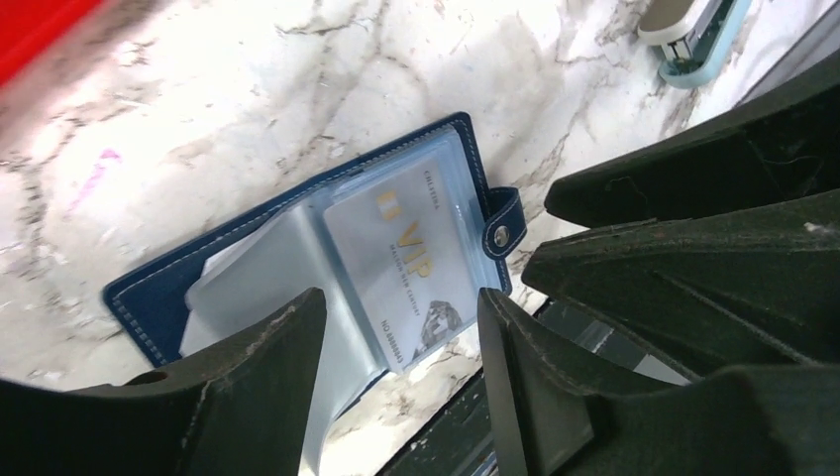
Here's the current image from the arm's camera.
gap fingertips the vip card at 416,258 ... 1.8 in
